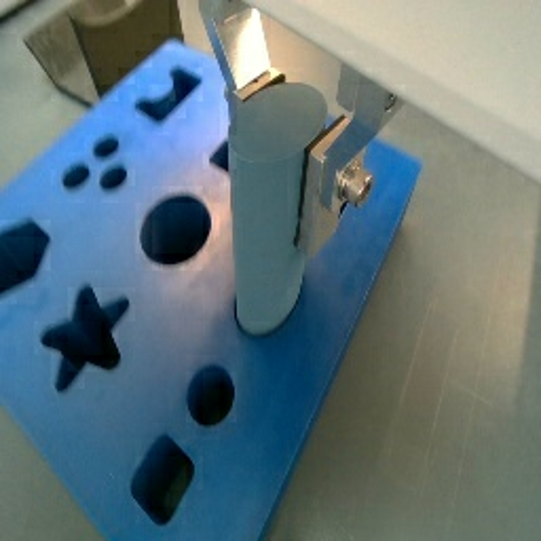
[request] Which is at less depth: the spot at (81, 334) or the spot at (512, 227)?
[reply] the spot at (81, 334)
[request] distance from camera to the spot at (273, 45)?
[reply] 37.8 centimetres
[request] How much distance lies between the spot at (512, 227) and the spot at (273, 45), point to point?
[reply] 27.8 centimetres
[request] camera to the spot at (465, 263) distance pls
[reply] 24.6 centimetres
